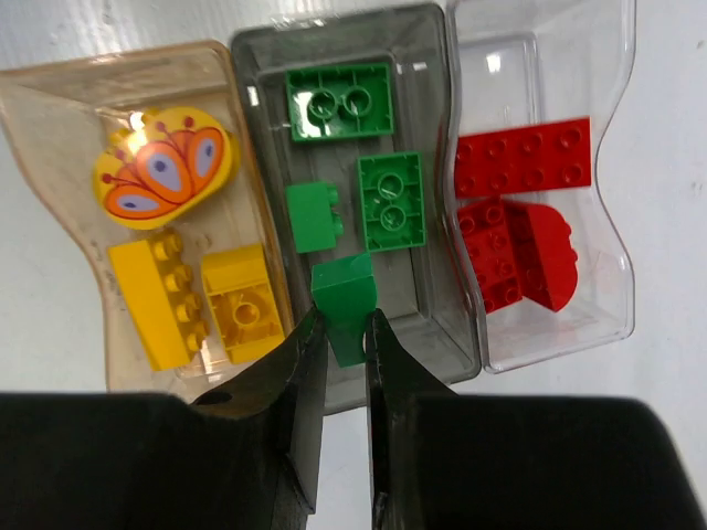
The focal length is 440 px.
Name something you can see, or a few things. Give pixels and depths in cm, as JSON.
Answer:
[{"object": "grey tray", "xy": [428, 296], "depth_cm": 25.2}]

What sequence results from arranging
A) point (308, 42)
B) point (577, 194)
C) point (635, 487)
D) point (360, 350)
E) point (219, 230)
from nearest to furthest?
point (635, 487) < point (360, 350) < point (308, 42) < point (219, 230) < point (577, 194)

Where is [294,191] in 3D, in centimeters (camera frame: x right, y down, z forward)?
(-3.1, -3.3, 19.8)

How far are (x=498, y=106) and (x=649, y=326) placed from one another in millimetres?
184

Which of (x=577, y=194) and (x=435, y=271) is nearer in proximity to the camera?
(x=435, y=271)

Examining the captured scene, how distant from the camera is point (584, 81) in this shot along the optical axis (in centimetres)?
24.2

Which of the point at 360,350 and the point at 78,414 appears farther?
the point at 360,350

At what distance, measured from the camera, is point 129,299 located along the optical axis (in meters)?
0.199

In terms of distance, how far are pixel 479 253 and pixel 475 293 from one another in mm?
43

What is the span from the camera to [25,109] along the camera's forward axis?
0.509 ft

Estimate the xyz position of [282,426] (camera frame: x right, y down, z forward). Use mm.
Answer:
(-13, 26, 68)

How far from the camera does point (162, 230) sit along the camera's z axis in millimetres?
216

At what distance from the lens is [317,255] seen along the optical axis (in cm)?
24.1

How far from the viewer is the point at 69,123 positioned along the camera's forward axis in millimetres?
182

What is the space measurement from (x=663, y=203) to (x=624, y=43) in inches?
3.94

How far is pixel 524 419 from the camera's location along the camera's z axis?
33 millimetres

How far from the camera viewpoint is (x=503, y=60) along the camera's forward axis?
0.761ft

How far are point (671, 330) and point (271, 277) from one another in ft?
0.895
